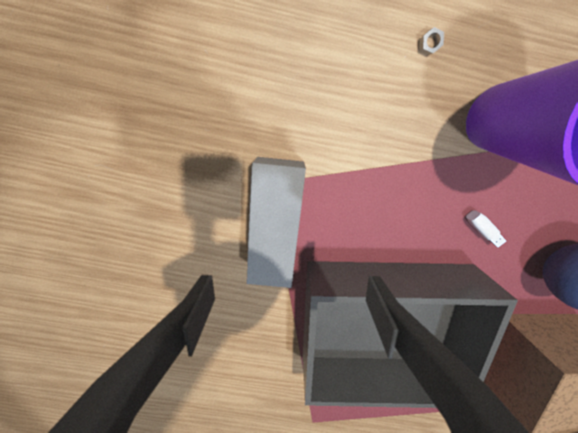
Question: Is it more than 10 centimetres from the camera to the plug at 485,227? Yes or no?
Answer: Yes.

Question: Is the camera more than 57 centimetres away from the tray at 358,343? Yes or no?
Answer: No.

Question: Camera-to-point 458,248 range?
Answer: About 23.4 centimetres.

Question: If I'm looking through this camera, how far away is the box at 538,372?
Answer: About 22.1 centimetres.

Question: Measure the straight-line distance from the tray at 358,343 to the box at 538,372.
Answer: About 15.0 centimetres.

